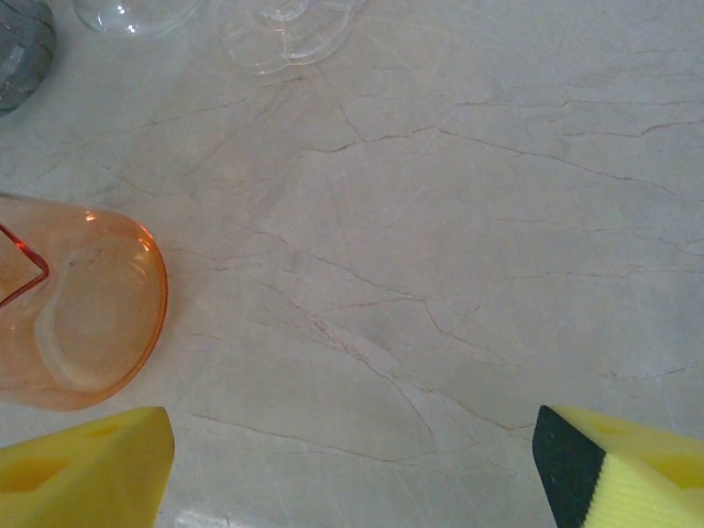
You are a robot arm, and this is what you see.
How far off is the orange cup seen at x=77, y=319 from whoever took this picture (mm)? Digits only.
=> 239
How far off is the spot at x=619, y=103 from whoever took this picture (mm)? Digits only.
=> 191
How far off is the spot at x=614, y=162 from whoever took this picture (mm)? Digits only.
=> 185
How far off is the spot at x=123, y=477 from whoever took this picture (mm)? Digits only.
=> 75
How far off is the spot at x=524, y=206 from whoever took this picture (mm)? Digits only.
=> 191
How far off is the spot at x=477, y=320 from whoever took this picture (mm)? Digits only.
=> 184
